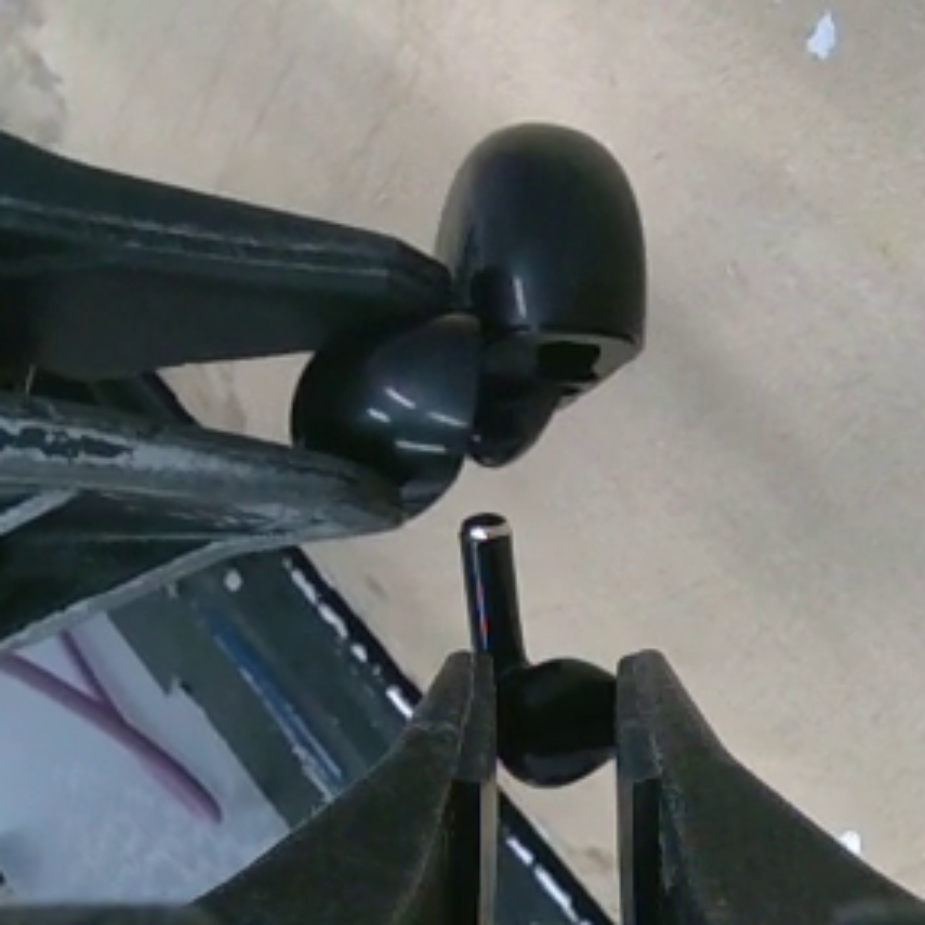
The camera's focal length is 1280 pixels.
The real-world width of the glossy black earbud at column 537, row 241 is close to 0.8 in.
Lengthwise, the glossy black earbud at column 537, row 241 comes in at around 1.3 in.
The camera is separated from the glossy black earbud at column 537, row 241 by 5.6 in.
